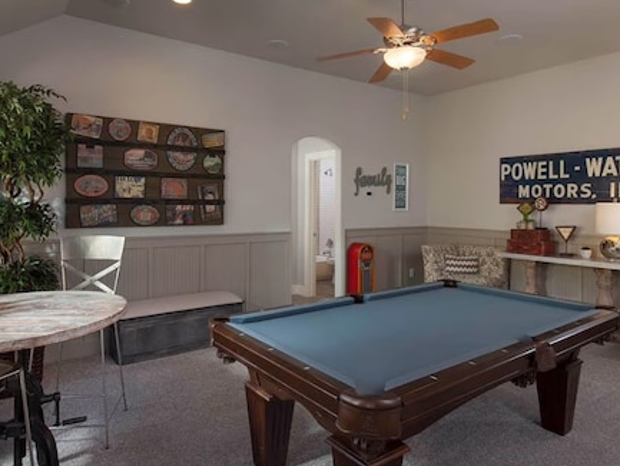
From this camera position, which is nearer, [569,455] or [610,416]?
[569,455]

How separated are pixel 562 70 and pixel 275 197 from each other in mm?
3551

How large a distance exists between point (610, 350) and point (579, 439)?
6.67 ft

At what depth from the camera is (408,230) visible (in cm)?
637

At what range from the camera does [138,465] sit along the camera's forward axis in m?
2.25

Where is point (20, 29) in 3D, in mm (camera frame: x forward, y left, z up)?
(3363, 2330, 1637)

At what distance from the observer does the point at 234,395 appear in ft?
10.1

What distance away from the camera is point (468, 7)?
350cm

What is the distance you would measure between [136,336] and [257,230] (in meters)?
1.77

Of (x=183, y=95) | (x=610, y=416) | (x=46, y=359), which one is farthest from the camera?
(x=183, y=95)

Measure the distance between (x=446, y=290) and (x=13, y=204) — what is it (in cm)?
305

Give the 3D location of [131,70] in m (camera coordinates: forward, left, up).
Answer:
(3.95, 1.67, 1.51)

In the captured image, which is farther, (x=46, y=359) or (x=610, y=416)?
(x=46, y=359)

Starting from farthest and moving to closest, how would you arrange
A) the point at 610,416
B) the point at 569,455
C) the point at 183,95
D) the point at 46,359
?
the point at 183,95 > the point at 46,359 > the point at 610,416 > the point at 569,455

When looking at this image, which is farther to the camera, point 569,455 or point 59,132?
point 59,132

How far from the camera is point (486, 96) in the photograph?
575cm

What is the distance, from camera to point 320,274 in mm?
7413

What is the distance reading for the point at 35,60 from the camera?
346 centimetres

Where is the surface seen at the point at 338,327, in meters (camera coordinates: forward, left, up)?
(2.21, -0.14, -0.47)

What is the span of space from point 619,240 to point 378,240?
264 cm

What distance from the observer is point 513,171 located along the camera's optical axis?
554 cm

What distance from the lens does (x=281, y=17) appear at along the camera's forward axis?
3.68 metres

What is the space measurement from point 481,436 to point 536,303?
0.87 meters
